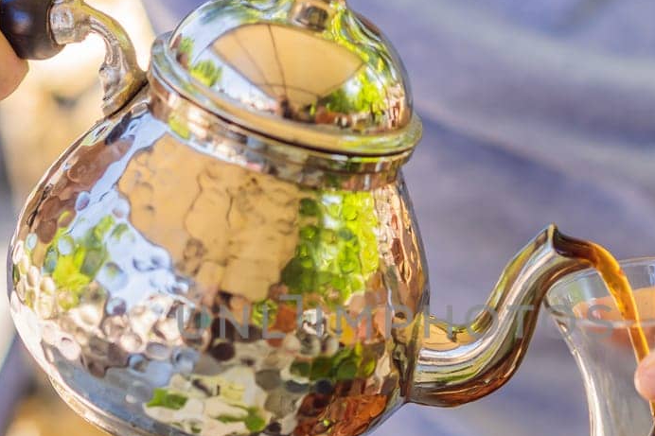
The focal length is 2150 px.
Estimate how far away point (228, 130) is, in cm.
56.2
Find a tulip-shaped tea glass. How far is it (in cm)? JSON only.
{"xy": [626, 427], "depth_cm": 63.0}
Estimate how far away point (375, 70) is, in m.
0.577
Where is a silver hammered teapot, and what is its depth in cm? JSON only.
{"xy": [245, 232], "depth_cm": 56.1}
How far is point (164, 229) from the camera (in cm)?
56.5
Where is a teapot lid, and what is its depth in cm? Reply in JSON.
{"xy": [293, 61], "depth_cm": 56.4}
